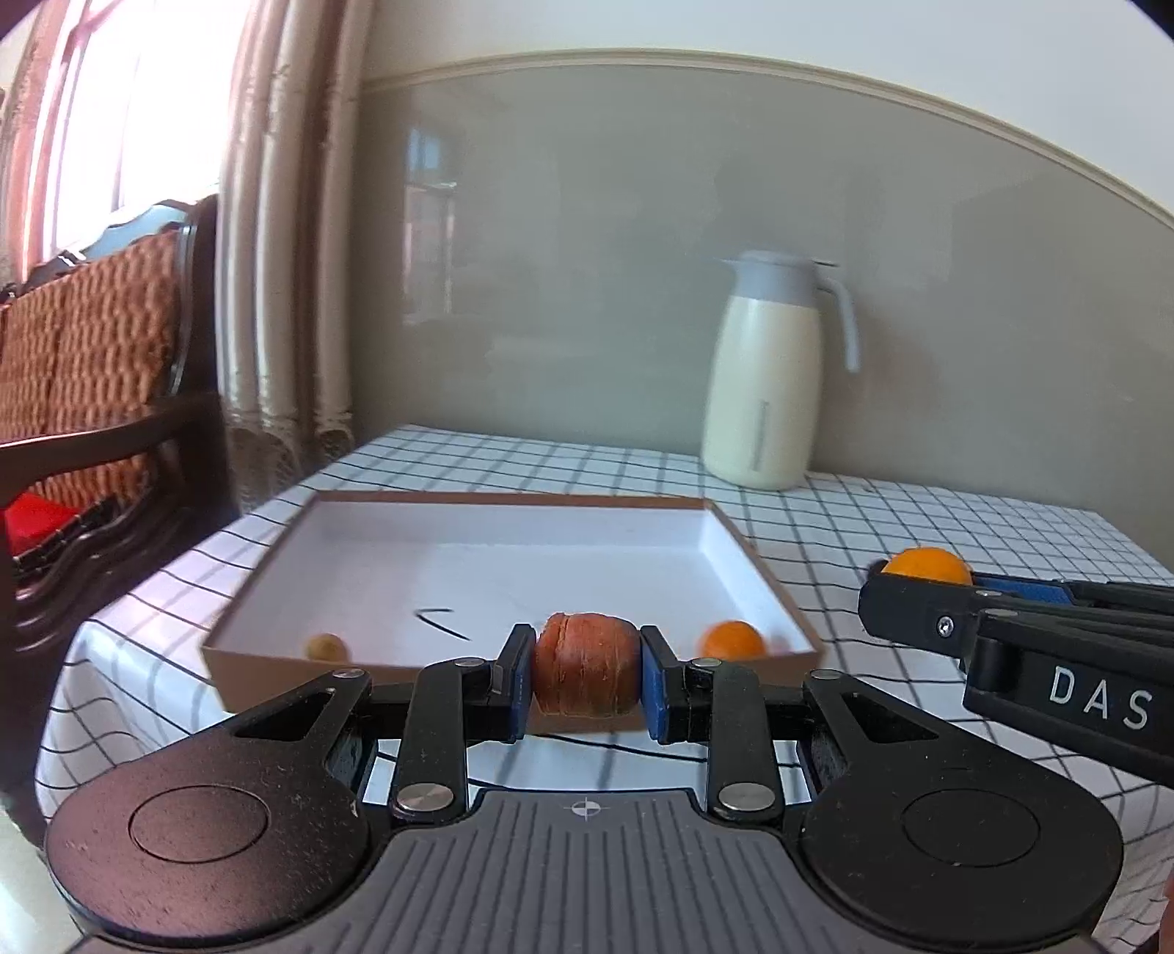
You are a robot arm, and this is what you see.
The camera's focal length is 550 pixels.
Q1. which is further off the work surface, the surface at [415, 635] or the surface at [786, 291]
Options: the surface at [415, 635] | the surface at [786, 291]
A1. the surface at [786, 291]

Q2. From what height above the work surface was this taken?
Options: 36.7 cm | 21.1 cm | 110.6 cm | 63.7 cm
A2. 21.1 cm

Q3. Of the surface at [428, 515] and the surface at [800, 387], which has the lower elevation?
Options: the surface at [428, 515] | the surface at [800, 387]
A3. the surface at [428, 515]

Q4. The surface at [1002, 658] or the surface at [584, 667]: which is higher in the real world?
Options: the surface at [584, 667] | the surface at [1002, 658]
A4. the surface at [1002, 658]

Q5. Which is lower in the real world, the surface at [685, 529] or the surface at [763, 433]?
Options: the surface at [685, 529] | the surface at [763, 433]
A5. the surface at [685, 529]

